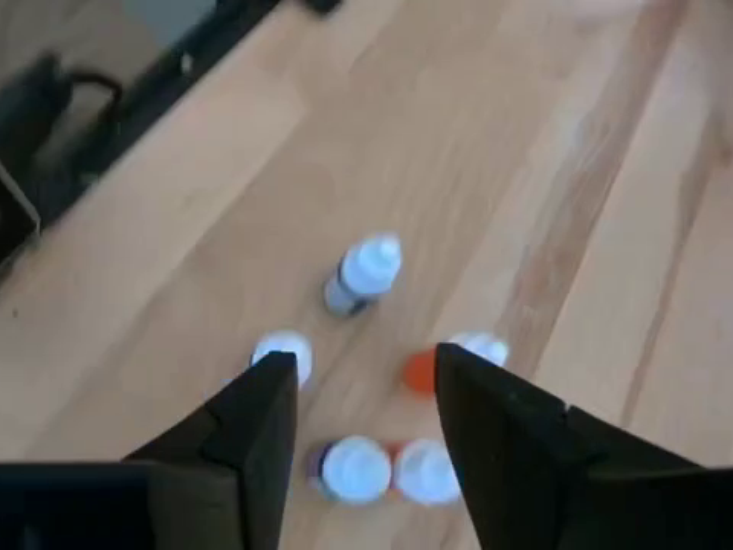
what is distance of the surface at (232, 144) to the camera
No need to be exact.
20 centimetres
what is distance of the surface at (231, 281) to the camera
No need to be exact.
18 centimetres
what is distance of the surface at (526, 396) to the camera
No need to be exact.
8 centimetres
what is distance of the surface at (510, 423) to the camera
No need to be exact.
7 centimetres
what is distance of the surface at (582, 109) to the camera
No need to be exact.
27 centimetres
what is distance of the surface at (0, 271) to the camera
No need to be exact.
15 centimetres
